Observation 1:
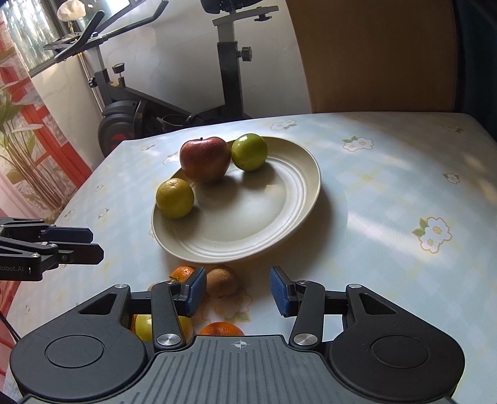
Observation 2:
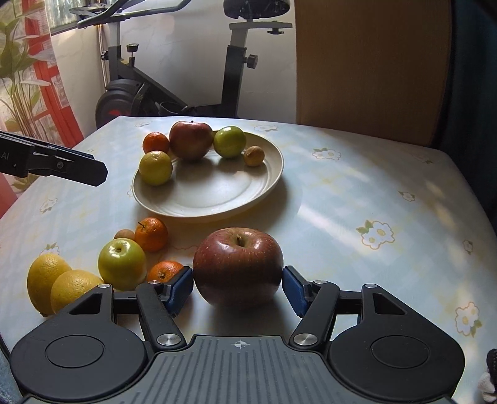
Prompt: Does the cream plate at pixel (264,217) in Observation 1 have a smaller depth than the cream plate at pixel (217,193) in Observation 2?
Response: yes

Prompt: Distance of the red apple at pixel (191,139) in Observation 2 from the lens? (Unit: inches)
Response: 11.9 inches

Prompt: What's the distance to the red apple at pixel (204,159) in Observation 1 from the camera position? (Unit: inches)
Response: 10.5 inches

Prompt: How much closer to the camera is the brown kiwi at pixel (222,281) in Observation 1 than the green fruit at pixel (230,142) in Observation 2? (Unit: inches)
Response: 4.8 inches

